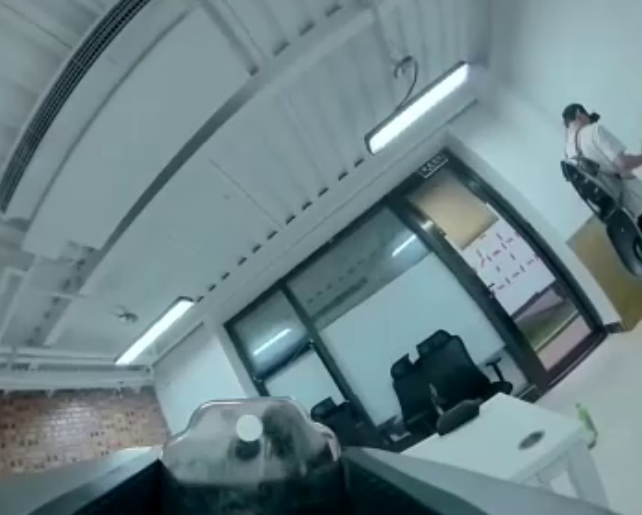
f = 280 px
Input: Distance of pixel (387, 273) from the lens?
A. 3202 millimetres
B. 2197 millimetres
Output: A. 3202 millimetres
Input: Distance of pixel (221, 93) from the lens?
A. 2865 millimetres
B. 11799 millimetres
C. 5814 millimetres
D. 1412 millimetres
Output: D. 1412 millimetres
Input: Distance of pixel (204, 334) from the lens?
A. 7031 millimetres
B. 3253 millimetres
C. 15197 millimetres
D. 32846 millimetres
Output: B. 3253 millimetres
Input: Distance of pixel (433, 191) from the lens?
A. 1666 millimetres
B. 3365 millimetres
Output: B. 3365 millimetres
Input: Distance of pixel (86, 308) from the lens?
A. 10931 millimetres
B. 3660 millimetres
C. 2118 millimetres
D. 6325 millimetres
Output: C. 2118 millimetres
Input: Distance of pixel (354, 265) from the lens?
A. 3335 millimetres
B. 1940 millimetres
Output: A. 3335 millimetres
